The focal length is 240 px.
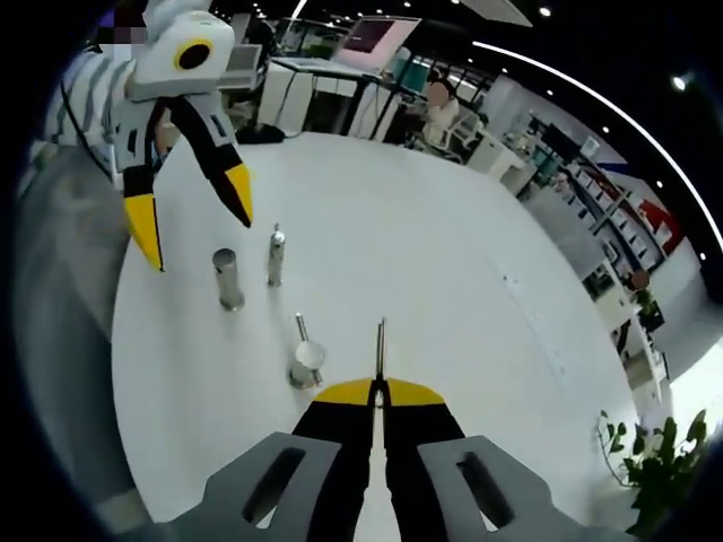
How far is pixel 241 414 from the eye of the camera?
0.14 meters

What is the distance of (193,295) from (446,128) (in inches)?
98.06

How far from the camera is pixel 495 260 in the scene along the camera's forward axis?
43.3cm

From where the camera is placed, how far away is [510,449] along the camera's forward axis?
197 mm

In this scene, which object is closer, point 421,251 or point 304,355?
point 304,355

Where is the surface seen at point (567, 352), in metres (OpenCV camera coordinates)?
(0.404, 0.162, 0.357)

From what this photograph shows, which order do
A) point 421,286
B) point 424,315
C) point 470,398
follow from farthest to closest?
point 421,286
point 424,315
point 470,398

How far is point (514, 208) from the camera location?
2.443ft

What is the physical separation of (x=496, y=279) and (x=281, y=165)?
0.43 metres

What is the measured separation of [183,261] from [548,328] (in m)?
0.59

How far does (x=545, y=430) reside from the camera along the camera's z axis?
0.23 m

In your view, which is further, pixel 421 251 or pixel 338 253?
pixel 421 251

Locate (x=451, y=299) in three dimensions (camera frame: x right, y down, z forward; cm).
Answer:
(10.6, 3.3, 31.3)

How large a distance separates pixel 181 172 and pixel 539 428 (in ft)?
2.22

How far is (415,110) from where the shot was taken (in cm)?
192.3

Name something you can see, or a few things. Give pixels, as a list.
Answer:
- loose cotter pin (382, 338)

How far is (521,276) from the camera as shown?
44.5 centimetres

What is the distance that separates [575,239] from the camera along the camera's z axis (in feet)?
2.31
